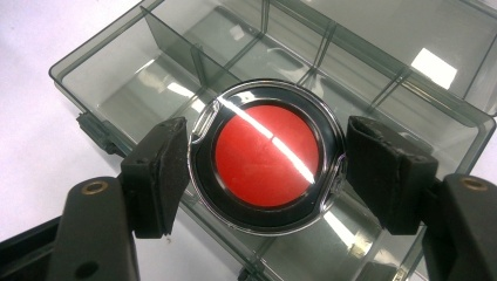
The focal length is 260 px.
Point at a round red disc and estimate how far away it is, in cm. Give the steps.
Position in the image: (266, 144)
Endpoints: (216, 156), (318, 156)
Size in the image = 318 − 216 = 102 px
Actual size ≈ 3.5 cm
Depth = focal length × actual size ÷ size in the image = 260 × 3.5 ÷ 102 = 8.9 cm
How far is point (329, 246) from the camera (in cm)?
14.0
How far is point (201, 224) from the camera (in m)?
0.142
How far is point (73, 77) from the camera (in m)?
0.180
